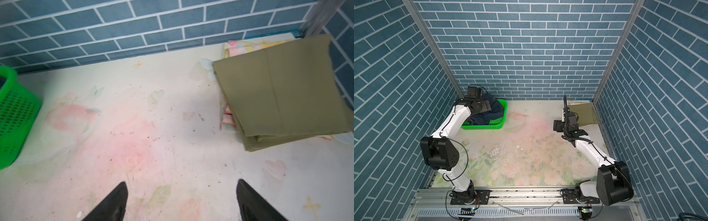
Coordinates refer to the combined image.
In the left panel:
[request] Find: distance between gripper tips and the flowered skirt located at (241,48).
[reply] 332 mm.
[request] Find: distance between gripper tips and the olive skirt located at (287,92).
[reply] 269 mm.
